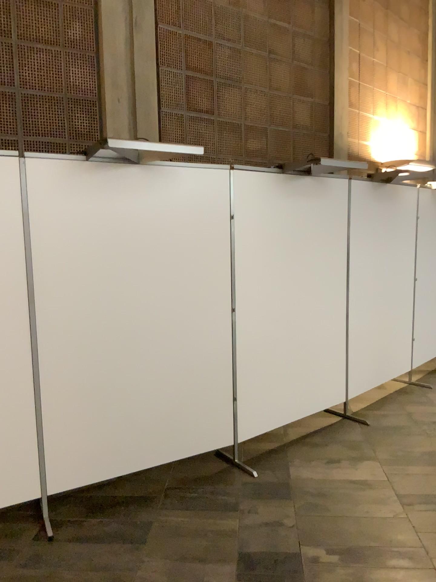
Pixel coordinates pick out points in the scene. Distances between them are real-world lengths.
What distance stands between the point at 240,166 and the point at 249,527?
2.17 metres

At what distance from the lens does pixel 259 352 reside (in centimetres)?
334

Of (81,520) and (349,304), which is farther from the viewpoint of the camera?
(349,304)

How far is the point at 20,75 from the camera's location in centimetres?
262

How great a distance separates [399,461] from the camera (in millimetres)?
3217

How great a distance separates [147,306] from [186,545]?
1273 millimetres

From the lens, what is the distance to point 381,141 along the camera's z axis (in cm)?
461

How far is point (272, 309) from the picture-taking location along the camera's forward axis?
3.38 metres

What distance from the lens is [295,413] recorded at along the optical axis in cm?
364

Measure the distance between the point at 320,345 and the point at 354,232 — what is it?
963mm

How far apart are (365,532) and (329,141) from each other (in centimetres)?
297

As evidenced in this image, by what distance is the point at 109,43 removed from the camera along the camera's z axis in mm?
2818

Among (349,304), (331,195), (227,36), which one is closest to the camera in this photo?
(227,36)

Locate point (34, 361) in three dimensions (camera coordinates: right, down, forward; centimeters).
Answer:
(-95, 37, 251)

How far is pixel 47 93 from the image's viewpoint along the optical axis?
2705 millimetres

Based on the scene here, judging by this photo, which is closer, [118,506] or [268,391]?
[118,506]

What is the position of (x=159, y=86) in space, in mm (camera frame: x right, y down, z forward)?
(-379, -1280, 3074)

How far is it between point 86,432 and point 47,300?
0.78 m

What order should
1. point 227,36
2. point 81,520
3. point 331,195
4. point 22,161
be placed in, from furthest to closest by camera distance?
point 331,195
point 227,36
point 81,520
point 22,161

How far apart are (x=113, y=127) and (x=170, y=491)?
2191 mm

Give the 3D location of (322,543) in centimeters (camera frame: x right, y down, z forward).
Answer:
(51, 125, 240)

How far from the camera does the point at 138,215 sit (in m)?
2.77
